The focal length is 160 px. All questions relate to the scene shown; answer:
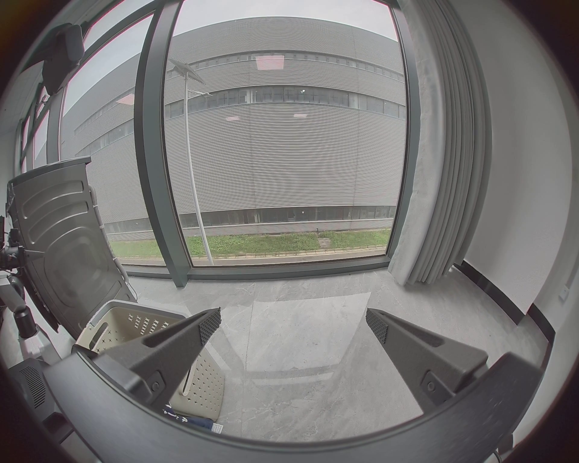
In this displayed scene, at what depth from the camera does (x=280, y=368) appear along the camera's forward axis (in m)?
0.482

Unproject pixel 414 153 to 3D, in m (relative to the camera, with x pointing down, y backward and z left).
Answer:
(-0.466, -0.731, -0.747)

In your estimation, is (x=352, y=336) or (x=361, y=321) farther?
(x=361, y=321)

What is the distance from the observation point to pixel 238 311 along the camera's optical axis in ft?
2.430

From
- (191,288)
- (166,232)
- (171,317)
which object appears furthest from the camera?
(191,288)

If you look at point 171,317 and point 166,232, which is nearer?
point 171,317

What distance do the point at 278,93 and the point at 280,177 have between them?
0.445 m

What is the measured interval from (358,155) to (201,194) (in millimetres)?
916

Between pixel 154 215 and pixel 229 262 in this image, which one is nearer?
pixel 154 215

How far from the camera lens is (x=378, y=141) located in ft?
2.506

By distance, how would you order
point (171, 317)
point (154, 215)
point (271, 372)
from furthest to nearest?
point (154, 215) → point (271, 372) → point (171, 317)

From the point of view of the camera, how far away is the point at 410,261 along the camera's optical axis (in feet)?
2.458

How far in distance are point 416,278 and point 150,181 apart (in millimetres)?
1572

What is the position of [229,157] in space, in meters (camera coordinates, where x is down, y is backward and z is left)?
(-0.384, -0.740, 0.311)

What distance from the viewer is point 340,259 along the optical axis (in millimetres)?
1068

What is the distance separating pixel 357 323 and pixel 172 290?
1.100m

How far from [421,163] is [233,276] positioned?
124.9 centimetres

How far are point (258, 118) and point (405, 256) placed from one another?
1102 millimetres

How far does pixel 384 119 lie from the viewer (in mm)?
710

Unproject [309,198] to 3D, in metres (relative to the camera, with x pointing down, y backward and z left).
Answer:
(-0.184, -0.875, -0.112)

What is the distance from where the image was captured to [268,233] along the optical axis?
3.075 feet

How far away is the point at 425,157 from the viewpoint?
57.4 cm

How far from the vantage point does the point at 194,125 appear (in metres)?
0.645
